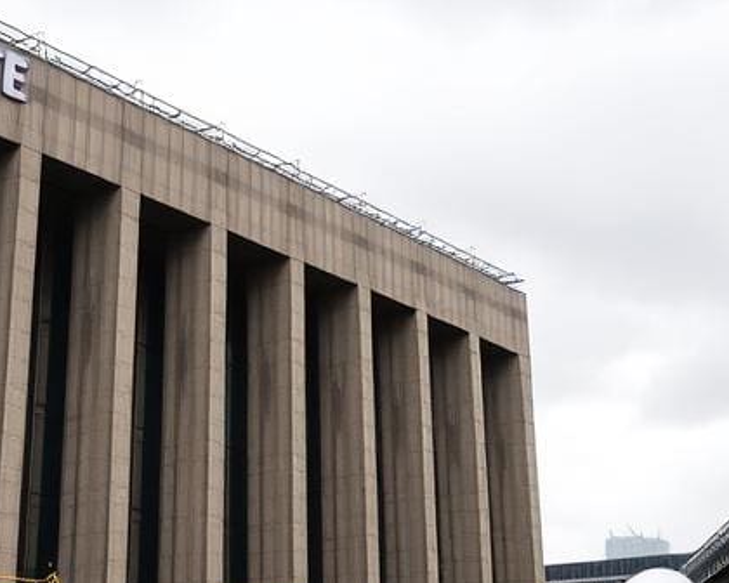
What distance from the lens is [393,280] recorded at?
70.8m

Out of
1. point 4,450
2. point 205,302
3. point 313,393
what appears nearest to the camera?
point 4,450

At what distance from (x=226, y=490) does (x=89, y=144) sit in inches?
742

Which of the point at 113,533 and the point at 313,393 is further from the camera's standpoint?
the point at 313,393

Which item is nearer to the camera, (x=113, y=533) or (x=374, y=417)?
(x=113, y=533)

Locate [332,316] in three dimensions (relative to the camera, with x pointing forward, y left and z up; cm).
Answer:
(6874, 164, -128)

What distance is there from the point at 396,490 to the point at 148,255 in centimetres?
1754

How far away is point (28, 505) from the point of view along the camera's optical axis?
56.0m

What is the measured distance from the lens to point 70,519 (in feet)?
175

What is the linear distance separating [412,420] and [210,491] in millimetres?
16270

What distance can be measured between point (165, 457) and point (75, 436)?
17.8 ft

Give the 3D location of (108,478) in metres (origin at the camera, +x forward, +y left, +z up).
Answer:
(52.41, 9.90, -7.22)

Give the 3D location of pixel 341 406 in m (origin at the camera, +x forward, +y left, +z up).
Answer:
(66.65, 1.16, -5.63)

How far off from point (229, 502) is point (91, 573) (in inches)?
533

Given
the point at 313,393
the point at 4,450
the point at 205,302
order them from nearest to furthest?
the point at 4,450
the point at 205,302
the point at 313,393

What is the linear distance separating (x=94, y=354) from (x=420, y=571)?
71.2 ft

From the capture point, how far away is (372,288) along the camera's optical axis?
6919 cm

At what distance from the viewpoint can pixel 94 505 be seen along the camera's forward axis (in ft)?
173

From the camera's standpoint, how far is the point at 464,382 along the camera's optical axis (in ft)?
247

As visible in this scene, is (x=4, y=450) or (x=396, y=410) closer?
(x=4, y=450)

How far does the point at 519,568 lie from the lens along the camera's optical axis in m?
75.6

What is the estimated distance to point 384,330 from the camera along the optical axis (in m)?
73.2

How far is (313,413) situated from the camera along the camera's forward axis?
69.7m
